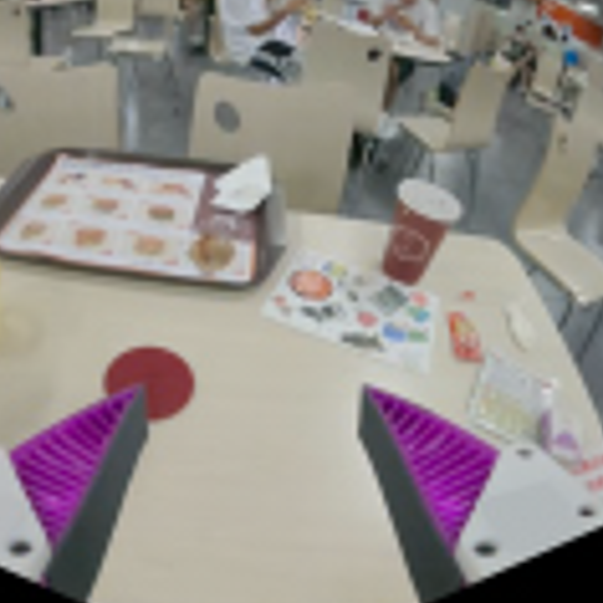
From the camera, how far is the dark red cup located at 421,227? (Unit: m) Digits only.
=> 0.549
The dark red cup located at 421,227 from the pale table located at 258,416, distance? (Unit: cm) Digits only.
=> 30.7
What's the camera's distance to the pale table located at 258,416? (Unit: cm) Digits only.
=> 42.4
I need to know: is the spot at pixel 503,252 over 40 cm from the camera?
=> yes
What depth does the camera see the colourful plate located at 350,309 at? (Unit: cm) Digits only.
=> 56.0
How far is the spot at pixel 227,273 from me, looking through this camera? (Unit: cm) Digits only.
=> 55.5
